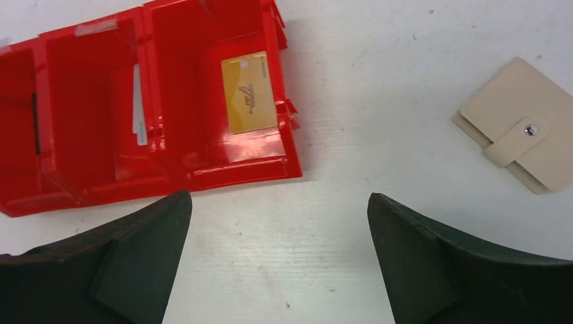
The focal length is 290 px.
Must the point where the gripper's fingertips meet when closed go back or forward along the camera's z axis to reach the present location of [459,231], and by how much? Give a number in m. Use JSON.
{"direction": "back", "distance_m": 0.056}

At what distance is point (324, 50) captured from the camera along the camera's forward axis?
31.2cm

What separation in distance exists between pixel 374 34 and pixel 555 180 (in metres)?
0.21

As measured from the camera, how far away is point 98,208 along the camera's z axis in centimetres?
36.2

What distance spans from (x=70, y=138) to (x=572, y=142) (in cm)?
47.5

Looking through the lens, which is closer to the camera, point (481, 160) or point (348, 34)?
point (481, 160)

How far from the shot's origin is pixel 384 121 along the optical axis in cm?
29.6

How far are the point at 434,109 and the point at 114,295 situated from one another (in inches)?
11.69

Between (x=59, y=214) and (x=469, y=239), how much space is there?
1.485ft

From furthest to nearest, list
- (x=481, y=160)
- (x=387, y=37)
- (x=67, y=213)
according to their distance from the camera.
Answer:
1. (x=67, y=213)
2. (x=387, y=37)
3. (x=481, y=160)

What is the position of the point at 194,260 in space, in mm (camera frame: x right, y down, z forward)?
(-102, 112, 332)

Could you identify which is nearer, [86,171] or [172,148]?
[172,148]

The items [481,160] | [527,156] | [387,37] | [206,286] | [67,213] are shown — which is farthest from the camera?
[67,213]

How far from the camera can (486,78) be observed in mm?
278

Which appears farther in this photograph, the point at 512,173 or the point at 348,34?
the point at 348,34

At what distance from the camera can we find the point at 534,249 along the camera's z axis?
0.862 ft

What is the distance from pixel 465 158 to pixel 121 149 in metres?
0.38

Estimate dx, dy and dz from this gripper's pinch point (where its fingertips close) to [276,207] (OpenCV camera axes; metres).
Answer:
(-0.005, 0.031, 0.166)

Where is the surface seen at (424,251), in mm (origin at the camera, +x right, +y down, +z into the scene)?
(43, 28, 90)

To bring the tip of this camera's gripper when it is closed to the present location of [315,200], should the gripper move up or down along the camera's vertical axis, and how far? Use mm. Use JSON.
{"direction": "down", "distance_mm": 23}

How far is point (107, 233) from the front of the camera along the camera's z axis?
88mm

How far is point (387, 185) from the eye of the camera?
0.959ft

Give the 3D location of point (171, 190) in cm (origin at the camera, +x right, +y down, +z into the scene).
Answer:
(-11.7, 3.0, 30.4)

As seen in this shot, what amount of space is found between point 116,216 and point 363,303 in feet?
0.99

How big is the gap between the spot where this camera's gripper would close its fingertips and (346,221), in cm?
16.9

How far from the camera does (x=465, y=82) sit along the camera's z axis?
0.28 metres

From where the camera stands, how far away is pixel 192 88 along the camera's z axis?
318 millimetres
